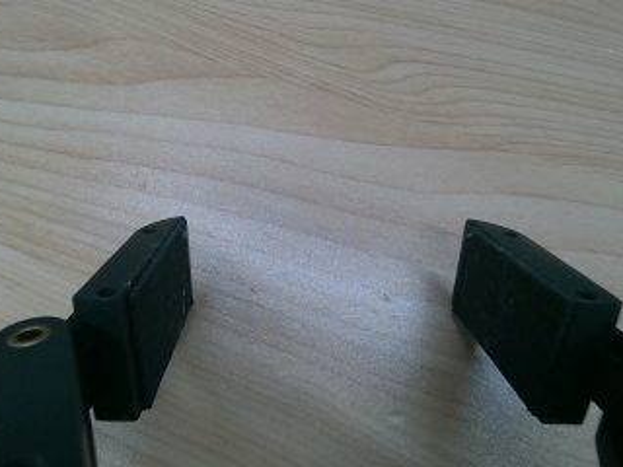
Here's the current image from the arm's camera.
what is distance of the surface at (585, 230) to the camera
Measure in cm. About 11.8 cm from the camera.
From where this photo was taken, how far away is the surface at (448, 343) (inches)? Roughly 4.0 in.
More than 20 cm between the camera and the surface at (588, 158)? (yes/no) no
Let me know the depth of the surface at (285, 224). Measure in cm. That's 11.4 cm.
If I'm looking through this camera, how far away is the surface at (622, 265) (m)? Roughly 0.113 m.
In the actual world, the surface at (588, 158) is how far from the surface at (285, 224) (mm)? Roughly 93 mm.
